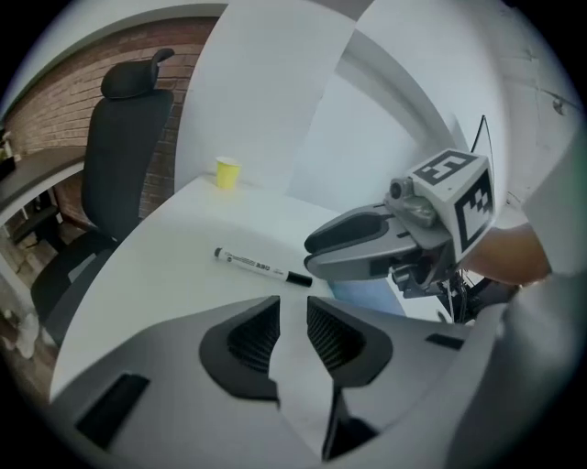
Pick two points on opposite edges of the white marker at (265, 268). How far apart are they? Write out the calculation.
Actual size ≈ 14.7 cm
Edge pixels: (215, 252), (311, 284)
Size in the image = √((311 − 215)² + (284 − 252)²) = 101 px
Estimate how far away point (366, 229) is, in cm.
15.9
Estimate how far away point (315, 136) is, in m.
0.536
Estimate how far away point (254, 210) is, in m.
0.330
